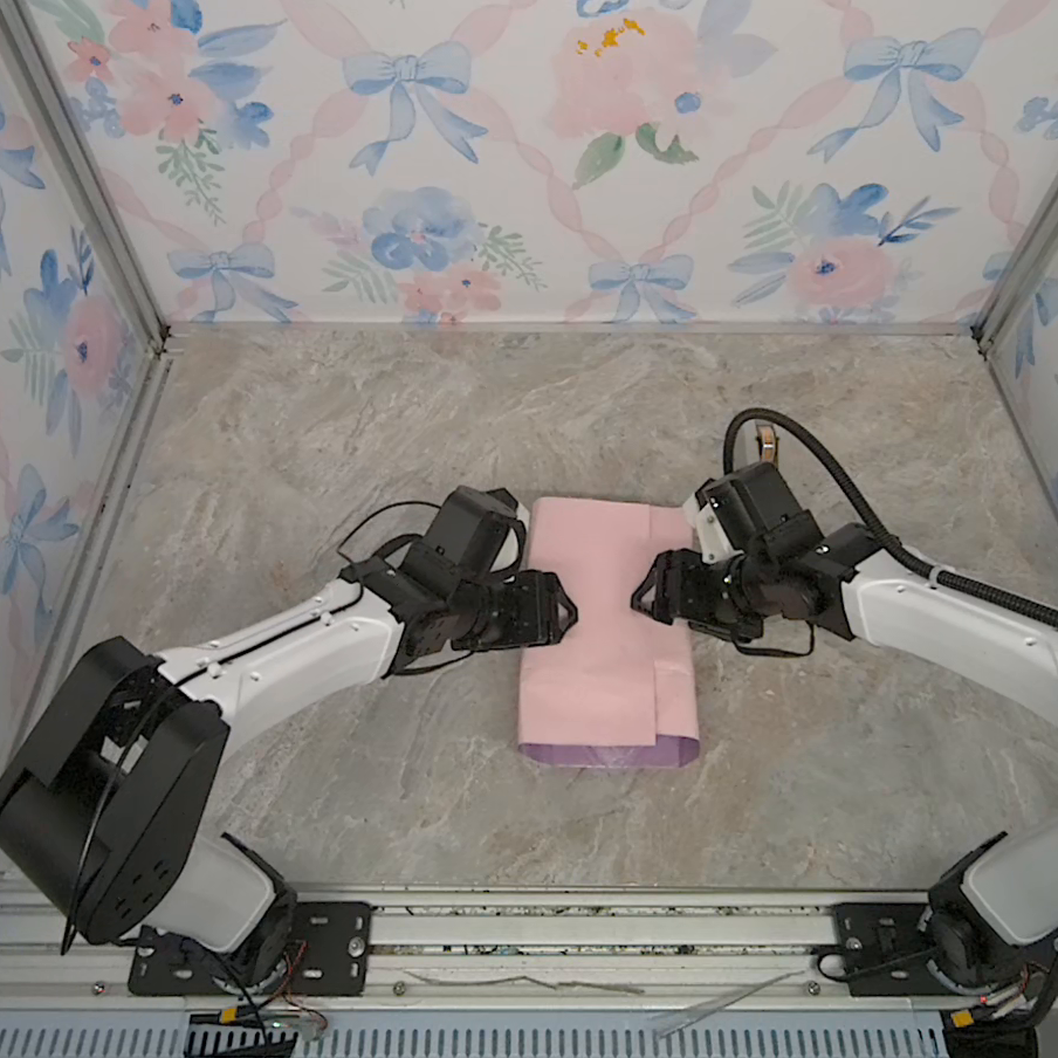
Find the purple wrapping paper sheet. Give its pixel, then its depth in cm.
(619, 687), 83.7 cm
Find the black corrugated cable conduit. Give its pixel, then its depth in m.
(929, 567), 0.591 m
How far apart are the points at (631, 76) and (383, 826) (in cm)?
83.9
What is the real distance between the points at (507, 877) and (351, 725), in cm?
21.2
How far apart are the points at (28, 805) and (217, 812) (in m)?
0.419
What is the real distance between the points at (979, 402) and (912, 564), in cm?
67.7
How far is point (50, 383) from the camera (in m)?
1.030
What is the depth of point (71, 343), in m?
1.081
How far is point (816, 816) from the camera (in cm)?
83.7
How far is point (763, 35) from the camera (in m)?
0.965
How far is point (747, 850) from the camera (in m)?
0.816
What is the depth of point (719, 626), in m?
0.803
